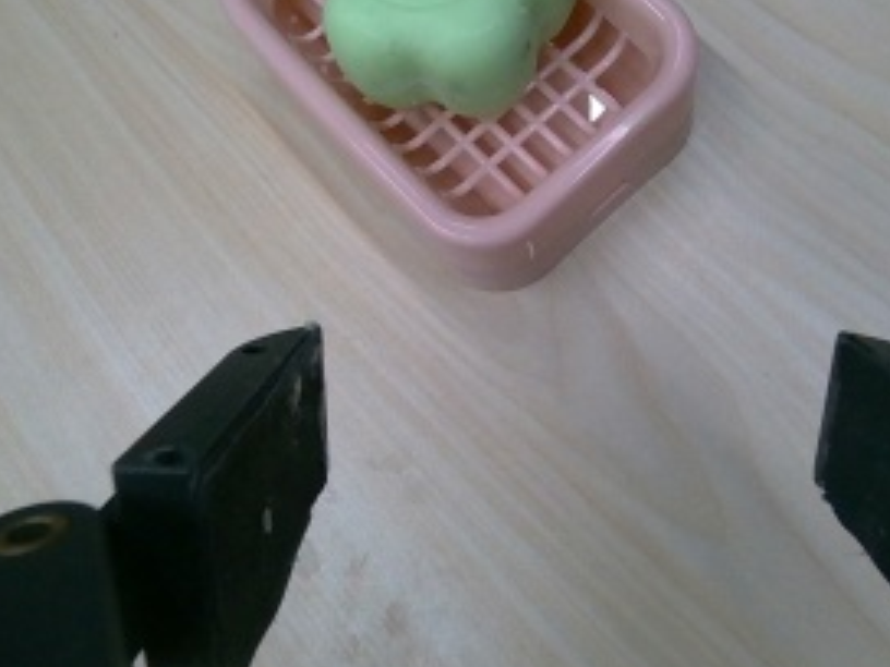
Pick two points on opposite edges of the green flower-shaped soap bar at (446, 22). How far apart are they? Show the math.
Real span ~ 6.0 cm
Edges: (322, 22), (564, 22)
Span in the image = 564 - 322 = 242 px
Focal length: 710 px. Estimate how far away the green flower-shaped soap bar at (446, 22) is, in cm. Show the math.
Depth = focal length * real span / span in the image = 710 * 6.0 / 242 = 17.6 cm
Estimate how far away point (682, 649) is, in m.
0.173
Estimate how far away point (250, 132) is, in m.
0.223
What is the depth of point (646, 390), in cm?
18.8
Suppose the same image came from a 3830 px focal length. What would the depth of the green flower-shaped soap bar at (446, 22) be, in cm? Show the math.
Depth = focal length * real span / span in the image = 3830 * 6.0 / 242 = 95.0 cm
